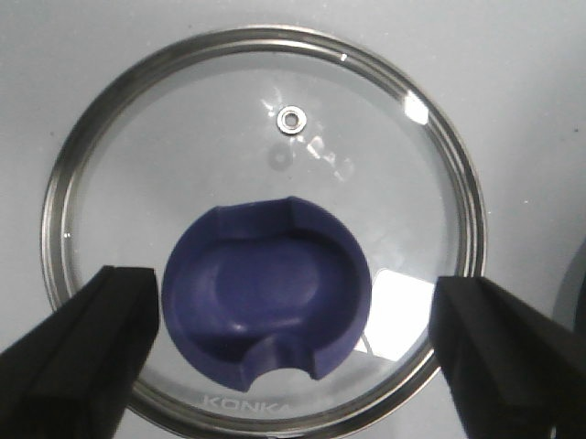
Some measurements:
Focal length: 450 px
1. What's the camera's distance to pixel [117, 353]? Reply in plain English.
The camera sees pixel [117, 353] at a depth of 3.2 in.
2. Depth estimate for pixel [459, 130], please. Reply in plain English.
From the viewpoint of this photo, pixel [459, 130] is 7.3 in away.
3. Range to pixel [62, 77]? Reply in plain English.
The picture puts pixel [62, 77] at a depth of 6.9 in.
4. What's the z-distance of pixel [369, 354] from the camera? Reply in plain English.
Relative to the camera, pixel [369, 354] sits at a depth of 7.9 in.
5. From where this photo was taken, how far away is pixel [568, 305]? Reply in plain English.
Relative to the camera, pixel [568, 305] sits at a depth of 7.9 in.
